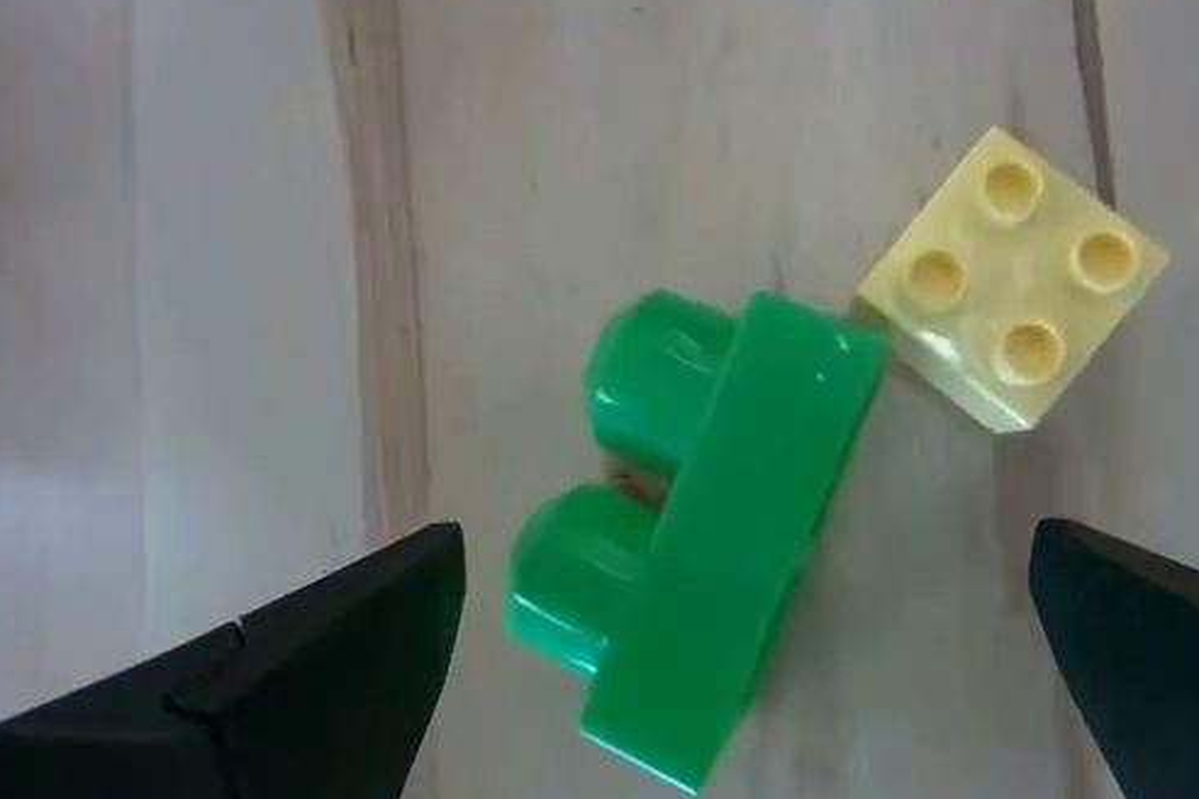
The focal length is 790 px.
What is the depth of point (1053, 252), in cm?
10.9
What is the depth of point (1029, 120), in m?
0.130
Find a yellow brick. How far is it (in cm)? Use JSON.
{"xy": [1015, 271], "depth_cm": 10.9}
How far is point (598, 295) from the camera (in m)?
0.136
